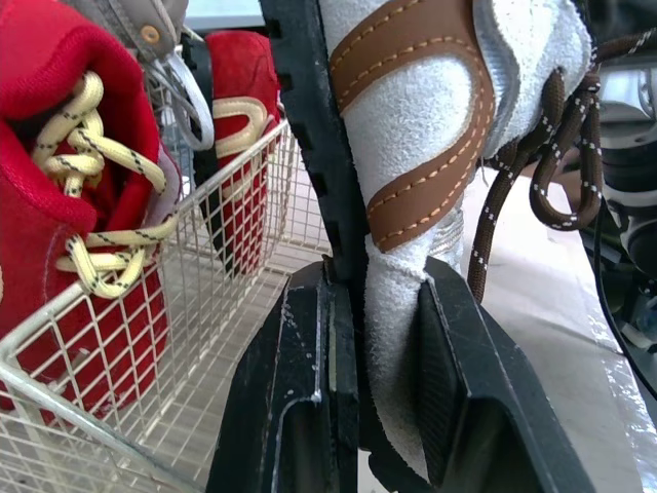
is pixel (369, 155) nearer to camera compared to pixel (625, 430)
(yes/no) yes
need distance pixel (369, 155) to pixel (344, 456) I get 4.9 centimetres.
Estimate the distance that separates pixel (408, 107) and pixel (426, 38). Looks like 1.1 centimetres.
